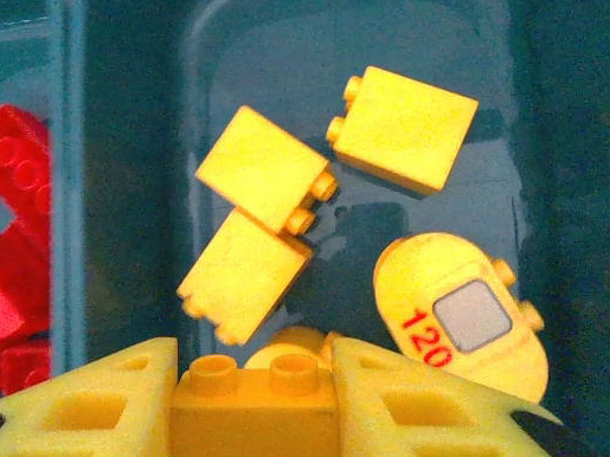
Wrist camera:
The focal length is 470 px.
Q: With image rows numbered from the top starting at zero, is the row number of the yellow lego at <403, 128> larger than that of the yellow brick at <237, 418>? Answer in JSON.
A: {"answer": "no"}
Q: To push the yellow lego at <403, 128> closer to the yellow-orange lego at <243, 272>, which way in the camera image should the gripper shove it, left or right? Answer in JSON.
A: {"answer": "left"}
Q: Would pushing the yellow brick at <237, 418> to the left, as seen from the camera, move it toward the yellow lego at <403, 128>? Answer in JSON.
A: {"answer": "no"}
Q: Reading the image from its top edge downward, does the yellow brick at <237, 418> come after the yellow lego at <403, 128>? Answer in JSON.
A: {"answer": "yes"}
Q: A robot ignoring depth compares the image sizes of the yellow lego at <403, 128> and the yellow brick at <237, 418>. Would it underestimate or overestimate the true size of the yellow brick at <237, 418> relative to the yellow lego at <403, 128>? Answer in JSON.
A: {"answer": "overestimate"}
